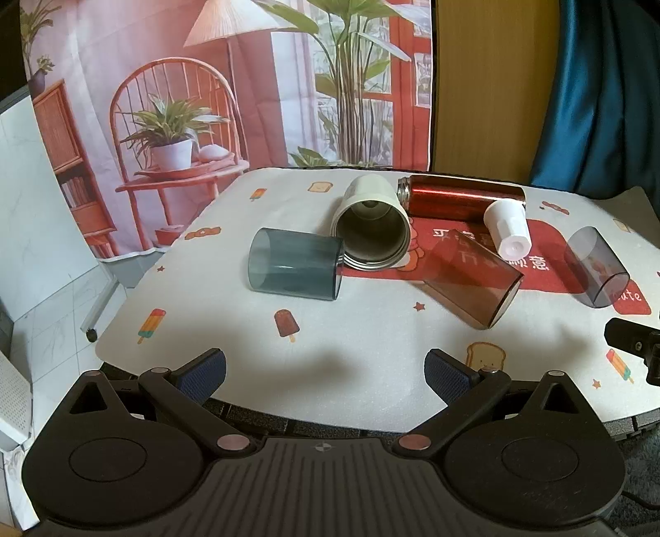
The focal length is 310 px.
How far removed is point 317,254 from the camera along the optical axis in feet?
0.963

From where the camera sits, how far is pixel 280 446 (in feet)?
0.190

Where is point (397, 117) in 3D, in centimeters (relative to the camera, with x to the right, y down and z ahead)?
(18.3, -39.8, 67.8)

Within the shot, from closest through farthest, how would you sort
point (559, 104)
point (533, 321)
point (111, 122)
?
1. point (533, 321)
2. point (559, 104)
3. point (111, 122)

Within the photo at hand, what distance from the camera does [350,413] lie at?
232 millimetres

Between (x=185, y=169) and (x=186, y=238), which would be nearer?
(x=186, y=238)

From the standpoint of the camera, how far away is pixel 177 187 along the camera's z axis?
2.614ft

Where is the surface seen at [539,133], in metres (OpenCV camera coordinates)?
(0.453, -0.305, 0.477)

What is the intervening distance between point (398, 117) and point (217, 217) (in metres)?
0.505

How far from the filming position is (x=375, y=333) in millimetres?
291

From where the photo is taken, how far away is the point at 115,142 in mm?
678

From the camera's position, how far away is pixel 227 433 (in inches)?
2.49

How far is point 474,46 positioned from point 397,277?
0.576 metres

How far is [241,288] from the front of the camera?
1.150 feet

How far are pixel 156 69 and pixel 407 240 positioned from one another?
2.438ft

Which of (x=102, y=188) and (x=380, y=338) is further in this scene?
(x=102, y=188)

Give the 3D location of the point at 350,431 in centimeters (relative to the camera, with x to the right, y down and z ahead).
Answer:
(2.1, 12.0, 22.1)

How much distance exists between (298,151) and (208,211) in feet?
1.145

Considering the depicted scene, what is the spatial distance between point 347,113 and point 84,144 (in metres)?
0.782

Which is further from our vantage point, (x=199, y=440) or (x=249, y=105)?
(x=249, y=105)

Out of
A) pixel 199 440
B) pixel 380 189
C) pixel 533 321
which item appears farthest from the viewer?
pixel 380 189

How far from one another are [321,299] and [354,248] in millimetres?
85

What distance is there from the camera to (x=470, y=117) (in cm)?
59.3
